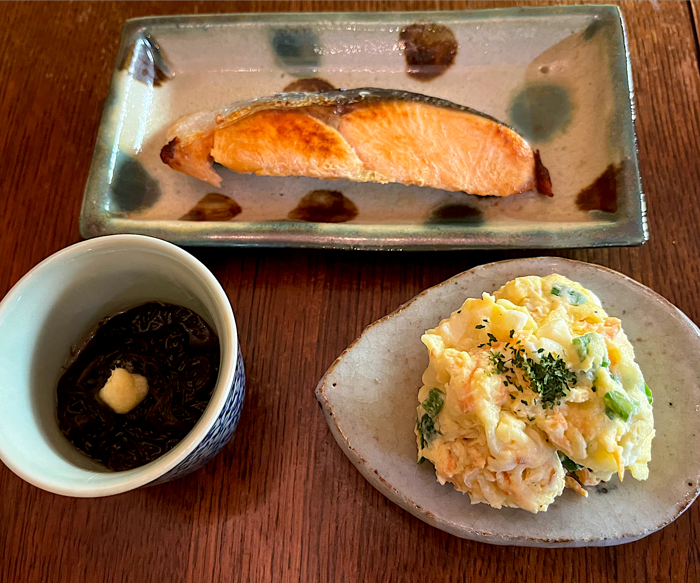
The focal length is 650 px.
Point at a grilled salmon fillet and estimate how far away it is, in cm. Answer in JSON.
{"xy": [356, 141], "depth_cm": 27.9}
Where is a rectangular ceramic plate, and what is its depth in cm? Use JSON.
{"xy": [366, 51], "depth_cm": 30.6}
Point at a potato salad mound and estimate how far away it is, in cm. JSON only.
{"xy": [533, 396], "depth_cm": 20.1}
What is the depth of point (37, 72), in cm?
31.1
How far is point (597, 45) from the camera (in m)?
0.29
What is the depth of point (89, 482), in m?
0.17
